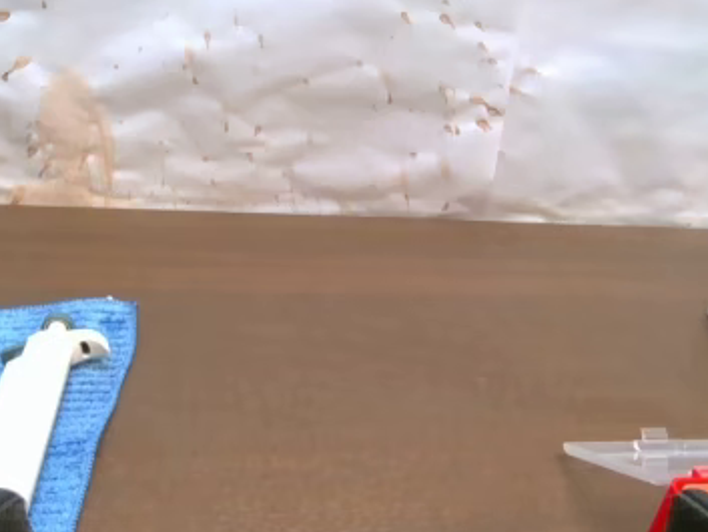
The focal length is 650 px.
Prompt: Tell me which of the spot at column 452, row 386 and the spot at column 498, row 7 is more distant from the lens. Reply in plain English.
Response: The spot at column 498, row 7 sits farther back.

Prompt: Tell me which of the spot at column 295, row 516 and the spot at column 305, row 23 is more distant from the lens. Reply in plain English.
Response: The spot at column 305, row 23 sits farther back.

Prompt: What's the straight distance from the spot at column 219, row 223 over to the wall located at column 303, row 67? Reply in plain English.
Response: Best guess: 15.6 cm.

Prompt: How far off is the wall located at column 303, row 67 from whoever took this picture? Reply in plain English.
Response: It's roughly 57.6 cm from the lens.

